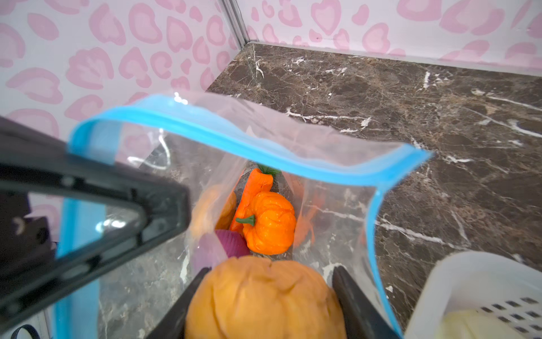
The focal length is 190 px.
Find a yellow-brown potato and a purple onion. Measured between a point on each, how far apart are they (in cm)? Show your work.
Yellow-brown potato: pixel (264, 296), depth ≈ 6.9 cm
Purple onion: pixel (231, 243), depth ≈ 23.9 cm
Difference in the image plane ≈ 6.3 cm
Depth difference = 23.9 - 6.9 = 17.0 cm
Distance = √(difference in the image plane² + depth difference²) = √(6.3² + 17.0²) = 18.1 cm
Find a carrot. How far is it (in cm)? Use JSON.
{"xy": [252, 188], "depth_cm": 30.1}
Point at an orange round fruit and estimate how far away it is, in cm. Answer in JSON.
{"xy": [270, 226], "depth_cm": 23.8}
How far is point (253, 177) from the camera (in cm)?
30.9
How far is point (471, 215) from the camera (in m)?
0.232
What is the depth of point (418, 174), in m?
0.271
